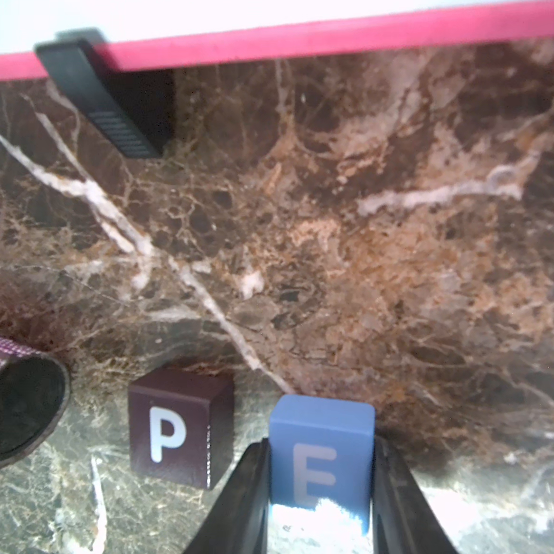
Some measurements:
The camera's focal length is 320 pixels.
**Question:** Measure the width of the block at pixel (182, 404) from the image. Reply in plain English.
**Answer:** Side to side, the width of the block at pixel (182, 404) is about 0.033 m.

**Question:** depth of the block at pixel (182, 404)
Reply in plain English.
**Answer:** Looking through the camera, the block at pixel (182, 404) is about 0.100 m away.

